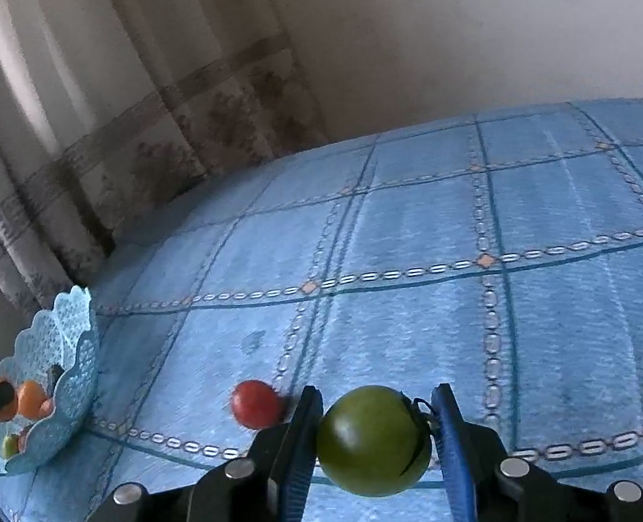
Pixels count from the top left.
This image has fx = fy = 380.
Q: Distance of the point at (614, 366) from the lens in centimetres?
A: 13.7 cm
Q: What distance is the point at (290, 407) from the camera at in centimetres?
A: 20.6 cm
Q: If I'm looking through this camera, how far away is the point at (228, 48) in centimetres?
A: 90.1 cm
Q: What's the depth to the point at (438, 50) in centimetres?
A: 89.4 cm
